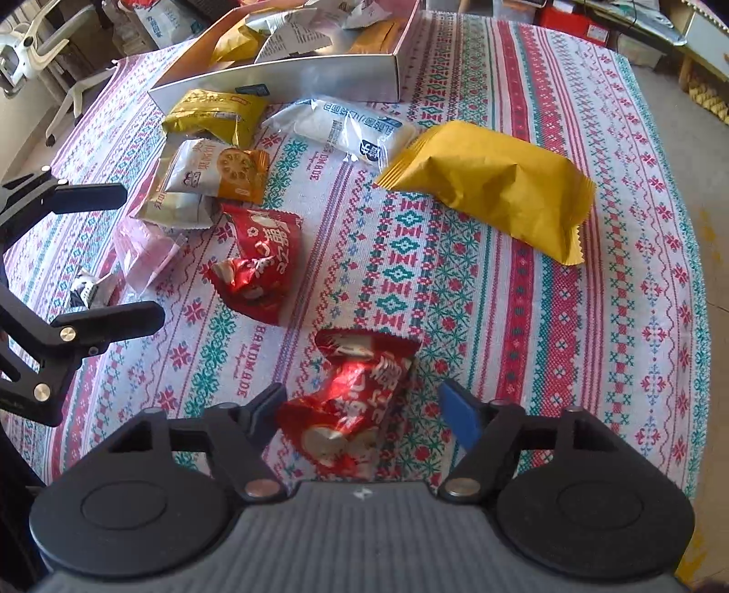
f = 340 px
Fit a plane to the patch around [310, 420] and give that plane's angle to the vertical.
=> 82°
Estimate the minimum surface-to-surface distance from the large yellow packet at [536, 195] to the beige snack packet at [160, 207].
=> 4.4 inches
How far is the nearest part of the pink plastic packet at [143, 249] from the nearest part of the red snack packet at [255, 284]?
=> 1.2 inches
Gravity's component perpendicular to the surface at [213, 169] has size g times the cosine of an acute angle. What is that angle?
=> 26°
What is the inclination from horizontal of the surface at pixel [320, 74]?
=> 90°
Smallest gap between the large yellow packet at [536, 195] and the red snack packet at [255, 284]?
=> 2.0 inches
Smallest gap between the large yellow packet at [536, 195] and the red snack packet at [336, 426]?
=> 3.0 inches
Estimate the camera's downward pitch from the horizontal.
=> 68°
